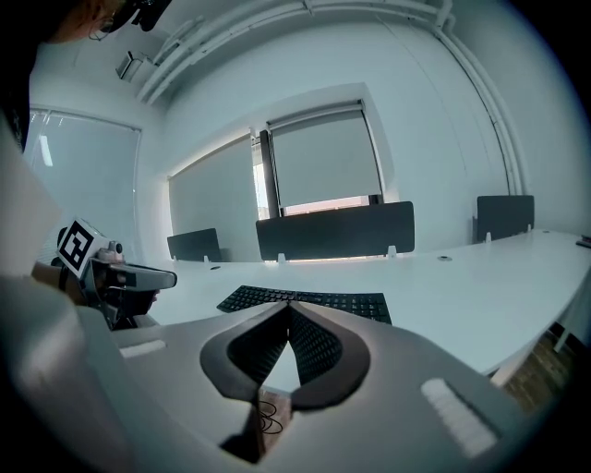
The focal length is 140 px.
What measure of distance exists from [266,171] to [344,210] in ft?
2.29

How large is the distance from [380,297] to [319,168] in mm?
831

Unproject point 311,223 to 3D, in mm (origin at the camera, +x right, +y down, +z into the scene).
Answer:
(86, -52, 664)

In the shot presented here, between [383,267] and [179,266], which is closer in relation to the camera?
[383,267]

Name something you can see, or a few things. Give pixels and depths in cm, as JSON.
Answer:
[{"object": "keyboard", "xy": [310, 297], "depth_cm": 34.4}]

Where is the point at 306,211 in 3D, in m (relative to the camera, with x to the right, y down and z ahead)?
(0.088, -0.163, 0.984)

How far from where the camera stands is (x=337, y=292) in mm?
379

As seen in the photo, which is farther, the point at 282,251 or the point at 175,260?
the point at 175,260

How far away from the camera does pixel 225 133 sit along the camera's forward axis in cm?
90.2

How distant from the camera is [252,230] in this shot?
3.287ft

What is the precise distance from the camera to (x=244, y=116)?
0.78 meters

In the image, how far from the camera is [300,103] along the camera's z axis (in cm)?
73.5

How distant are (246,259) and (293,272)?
1.949 feet

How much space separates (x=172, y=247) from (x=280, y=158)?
4.250ft

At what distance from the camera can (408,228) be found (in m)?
0.53

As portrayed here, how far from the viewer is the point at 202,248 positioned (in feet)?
3.09

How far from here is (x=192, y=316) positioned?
313mm

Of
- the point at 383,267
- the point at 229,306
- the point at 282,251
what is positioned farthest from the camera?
the point at 282,251
